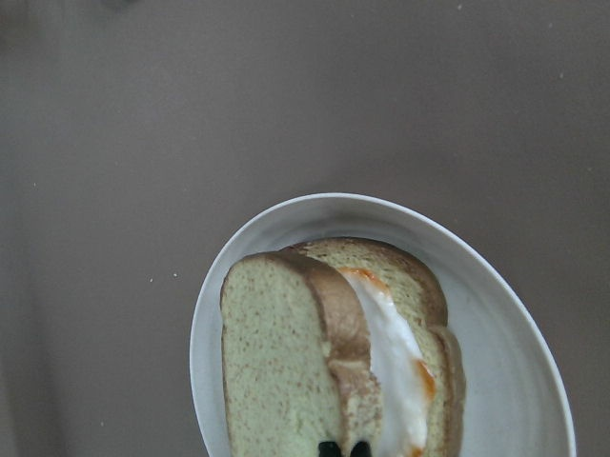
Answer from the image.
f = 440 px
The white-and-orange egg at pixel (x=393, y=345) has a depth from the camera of 0.191 m.
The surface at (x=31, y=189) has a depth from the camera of 0.434 m.
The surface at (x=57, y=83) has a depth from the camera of 0.395 m.
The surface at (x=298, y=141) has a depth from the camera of 0.248 m.
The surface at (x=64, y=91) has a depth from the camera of 0.390 m.
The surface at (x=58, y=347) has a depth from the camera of 0.421 m.
